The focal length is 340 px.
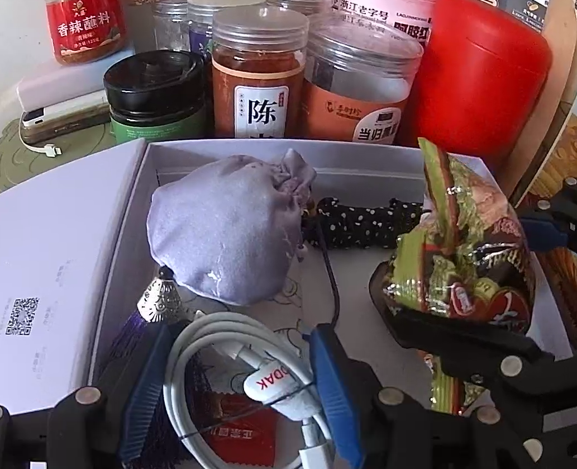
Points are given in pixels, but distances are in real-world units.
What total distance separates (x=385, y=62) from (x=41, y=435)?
0.239 m

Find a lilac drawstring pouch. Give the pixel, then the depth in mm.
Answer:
(223, 234), 113 mm

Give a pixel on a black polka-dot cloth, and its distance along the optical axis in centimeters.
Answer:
[363,223], 21.0 centimeters

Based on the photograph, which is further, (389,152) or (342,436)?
(389,152)

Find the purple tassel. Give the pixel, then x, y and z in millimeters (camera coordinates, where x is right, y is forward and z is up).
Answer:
(165, 440), at (-52, 126, -93)

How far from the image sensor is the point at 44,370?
9.8cm

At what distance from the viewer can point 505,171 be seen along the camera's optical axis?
0.264 m

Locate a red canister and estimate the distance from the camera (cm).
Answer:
[480, 77], 19.8 cm

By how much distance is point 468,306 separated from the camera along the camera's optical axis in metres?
0.094

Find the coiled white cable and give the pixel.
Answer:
[246, 413]

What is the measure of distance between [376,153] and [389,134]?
0.039 meters

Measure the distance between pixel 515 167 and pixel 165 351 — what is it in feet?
0.977

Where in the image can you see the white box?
(357, 159)

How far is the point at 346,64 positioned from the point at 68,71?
0.769 feet

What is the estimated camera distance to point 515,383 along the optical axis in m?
0.076

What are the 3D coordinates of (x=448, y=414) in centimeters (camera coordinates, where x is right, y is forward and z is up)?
(4.4, 7.5, -4.7)

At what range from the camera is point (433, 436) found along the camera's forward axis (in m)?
0.069

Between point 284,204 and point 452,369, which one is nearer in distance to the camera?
point 452,369

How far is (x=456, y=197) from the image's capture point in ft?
0.380

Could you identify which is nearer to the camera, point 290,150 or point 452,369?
point 452,369

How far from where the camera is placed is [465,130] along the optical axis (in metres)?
0.231

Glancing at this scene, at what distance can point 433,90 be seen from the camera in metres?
0.235

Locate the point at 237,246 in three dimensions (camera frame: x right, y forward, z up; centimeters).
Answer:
(-1.7, 11.3, -0.4)
